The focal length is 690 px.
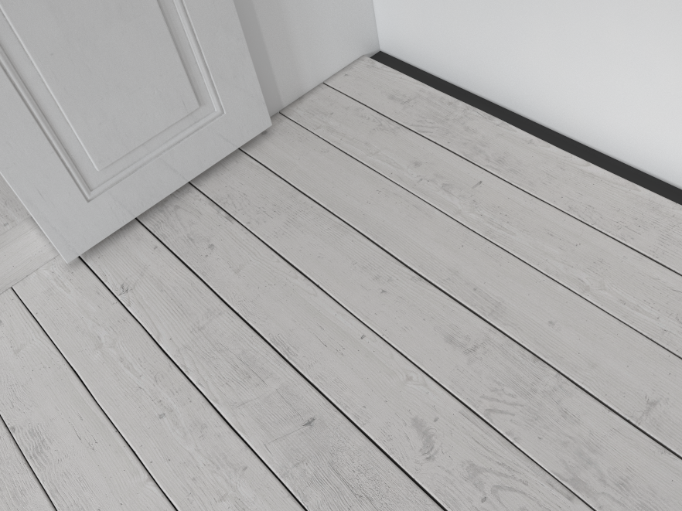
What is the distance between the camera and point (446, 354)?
138 centimetres

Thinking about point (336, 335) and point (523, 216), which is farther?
point (523, 216)

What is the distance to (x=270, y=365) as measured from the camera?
144 cm

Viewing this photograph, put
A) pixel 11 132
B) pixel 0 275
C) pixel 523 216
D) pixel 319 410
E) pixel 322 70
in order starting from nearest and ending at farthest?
pixel 319 410 < pixel 11 132 < pixel 523 216 < pixel 0 275 < pixel 322 70

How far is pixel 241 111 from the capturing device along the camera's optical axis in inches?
72.6

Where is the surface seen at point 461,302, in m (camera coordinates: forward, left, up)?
(1.46, -0.26, -0.10)

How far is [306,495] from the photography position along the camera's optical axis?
124cm

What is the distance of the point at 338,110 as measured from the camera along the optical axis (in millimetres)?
1974

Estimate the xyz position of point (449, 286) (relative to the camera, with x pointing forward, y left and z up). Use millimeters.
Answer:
(1494, -237, -67)

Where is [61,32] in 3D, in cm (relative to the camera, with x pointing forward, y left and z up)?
(143, 58, 46)

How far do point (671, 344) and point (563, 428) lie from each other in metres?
0.28

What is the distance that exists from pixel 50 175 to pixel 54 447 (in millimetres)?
606

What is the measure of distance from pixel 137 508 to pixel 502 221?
0.99 meters

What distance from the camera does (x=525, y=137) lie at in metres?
1.76

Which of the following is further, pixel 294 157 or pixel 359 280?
pixel 294 157

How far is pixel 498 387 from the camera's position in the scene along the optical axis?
1.31 metres

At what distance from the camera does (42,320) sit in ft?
5.38

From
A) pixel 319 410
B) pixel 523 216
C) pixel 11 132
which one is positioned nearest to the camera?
pixel 319 410

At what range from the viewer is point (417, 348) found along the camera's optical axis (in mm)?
1404

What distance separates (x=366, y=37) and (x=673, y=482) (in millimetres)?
1503

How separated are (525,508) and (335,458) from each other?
35 centimetres

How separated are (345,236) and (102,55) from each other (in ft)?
2.22

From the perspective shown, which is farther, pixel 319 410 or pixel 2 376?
pixel 2 376
